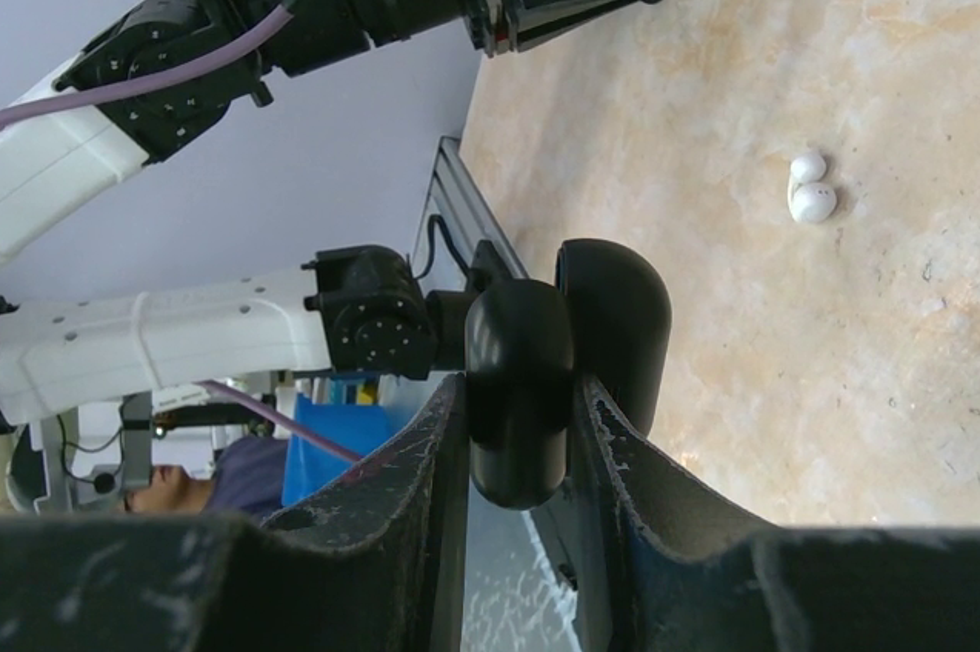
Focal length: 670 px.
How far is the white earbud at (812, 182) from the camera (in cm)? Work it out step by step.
True size: about 2.9 cm
Edges: (812, 151), (812, 222)
Size in the image = 222 - 151 = 71 px
Depth = focal length * true size / size in the image = 670 * 2.9 / 71 = 27.4 cm
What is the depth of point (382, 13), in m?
0.34
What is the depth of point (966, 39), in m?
0.21
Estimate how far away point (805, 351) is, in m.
0.27
